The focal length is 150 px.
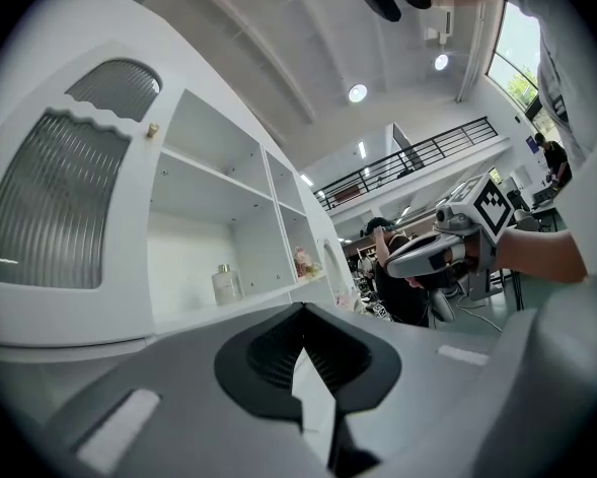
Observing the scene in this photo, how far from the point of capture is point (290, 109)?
3595mm

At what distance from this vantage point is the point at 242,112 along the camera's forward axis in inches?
44.38

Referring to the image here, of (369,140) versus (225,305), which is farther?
(369,140)

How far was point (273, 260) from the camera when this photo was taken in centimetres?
52.3

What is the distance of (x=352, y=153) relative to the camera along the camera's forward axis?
4.923 meters

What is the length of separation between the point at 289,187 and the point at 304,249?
36.5cm

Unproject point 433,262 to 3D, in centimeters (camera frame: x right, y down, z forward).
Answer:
(16.6, 3.0, 15.2)

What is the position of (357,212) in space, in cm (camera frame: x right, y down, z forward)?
(160.1, -71.6, 397.6)

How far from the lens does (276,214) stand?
0.531 m

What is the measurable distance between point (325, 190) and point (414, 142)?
11.218 feet

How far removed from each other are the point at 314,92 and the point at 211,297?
502.8cm

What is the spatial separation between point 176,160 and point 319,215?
182.4 cm

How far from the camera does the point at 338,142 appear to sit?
432.9 centimetres

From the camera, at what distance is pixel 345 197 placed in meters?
4.456

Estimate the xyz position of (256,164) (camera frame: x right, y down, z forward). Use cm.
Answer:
(-17.7, -31.4, 60.0)

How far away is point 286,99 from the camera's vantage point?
10.938 ft

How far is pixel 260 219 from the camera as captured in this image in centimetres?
56.1

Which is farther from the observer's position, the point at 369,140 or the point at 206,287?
the point at 369,140

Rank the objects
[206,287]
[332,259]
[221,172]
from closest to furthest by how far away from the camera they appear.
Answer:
[206,287] → [221,172] → [332,259]

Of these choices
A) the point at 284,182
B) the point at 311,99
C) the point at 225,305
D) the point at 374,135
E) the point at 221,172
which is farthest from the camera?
the point at 374,135

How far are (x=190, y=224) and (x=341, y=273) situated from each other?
5.258 ft

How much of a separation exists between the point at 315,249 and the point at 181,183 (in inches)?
23.54

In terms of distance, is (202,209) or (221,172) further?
(221,172)
